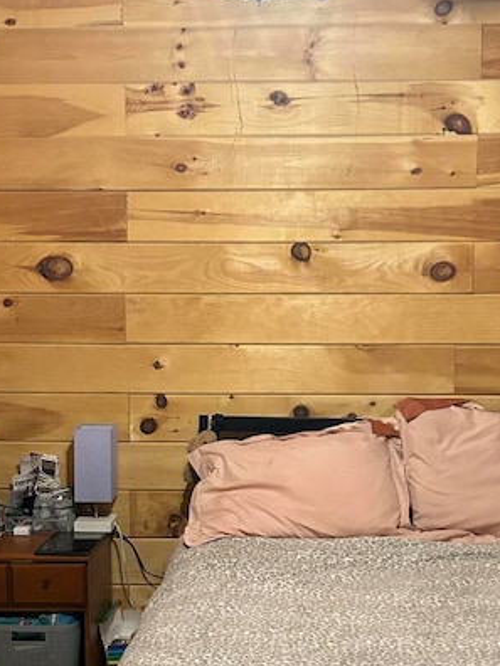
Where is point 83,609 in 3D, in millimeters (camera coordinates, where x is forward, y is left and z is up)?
(3065, 507, -845)

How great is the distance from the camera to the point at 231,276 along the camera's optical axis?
3.41 meters

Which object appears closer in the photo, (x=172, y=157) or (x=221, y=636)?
(x=221, y=636)

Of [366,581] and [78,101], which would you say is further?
[78,101]

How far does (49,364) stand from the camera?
347 centimetres

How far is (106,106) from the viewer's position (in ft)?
11.2

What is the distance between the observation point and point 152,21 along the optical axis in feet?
11.1

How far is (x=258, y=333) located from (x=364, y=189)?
588mm

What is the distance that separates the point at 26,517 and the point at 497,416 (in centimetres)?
157

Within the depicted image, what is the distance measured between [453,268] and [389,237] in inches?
9.2

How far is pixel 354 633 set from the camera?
7.43 ft

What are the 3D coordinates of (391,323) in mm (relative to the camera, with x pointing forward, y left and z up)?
(3376, -470, 28)

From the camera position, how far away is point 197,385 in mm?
3434

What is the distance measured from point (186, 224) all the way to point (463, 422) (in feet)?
3.66

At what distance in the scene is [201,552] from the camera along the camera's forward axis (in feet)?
9.27

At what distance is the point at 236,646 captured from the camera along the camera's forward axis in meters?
2.18

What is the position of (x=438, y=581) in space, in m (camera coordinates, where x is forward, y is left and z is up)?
(2.59, -0.49, -0.64)

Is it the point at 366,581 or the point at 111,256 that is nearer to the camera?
the point at 366,581

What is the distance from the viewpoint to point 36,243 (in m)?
3.45

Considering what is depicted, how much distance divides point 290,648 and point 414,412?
1244 millimetres

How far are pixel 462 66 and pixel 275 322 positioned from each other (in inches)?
40.0
